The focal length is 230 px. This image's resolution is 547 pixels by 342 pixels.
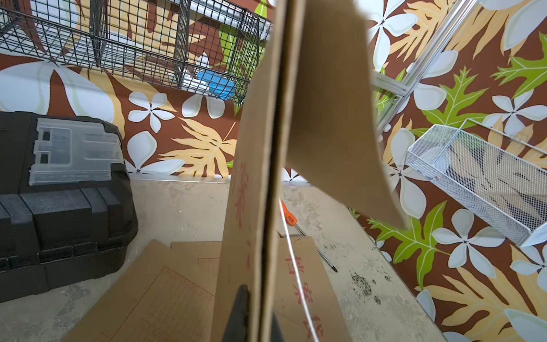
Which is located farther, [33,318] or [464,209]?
[464,209]

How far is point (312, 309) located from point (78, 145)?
49.2 cm

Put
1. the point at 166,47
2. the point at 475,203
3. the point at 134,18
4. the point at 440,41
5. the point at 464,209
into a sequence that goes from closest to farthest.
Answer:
the point at 134,18
the point at 166,47
the point at 475,203
the point at 464,209
the point at 440,41

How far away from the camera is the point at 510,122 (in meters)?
0.575

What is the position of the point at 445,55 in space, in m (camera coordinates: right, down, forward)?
(0.488, -0.311, 0.698)

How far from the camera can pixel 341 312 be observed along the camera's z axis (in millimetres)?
498

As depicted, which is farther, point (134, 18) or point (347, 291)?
point (347, 291)

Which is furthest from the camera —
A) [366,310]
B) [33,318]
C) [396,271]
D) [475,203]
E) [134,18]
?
[396,271]

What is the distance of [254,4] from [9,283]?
1.828 feet

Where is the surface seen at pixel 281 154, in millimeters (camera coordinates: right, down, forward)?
(2, -4, 66)

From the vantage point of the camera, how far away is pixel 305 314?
46.5 cm

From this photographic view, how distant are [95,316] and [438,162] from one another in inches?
33.22

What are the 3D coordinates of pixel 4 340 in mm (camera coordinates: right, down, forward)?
(-339, 200, 263)

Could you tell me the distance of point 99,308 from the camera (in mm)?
327

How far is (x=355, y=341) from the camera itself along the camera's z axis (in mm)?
482

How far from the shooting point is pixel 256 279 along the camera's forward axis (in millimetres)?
74

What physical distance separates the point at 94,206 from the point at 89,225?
2.9 cm

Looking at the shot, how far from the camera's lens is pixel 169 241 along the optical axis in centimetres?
45.8

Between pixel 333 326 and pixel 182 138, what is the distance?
0.516m

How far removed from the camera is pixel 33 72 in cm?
36.9

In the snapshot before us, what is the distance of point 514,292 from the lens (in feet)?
1.825

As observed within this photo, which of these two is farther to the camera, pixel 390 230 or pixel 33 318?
pixel 390 230

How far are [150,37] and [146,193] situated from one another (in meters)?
0.311
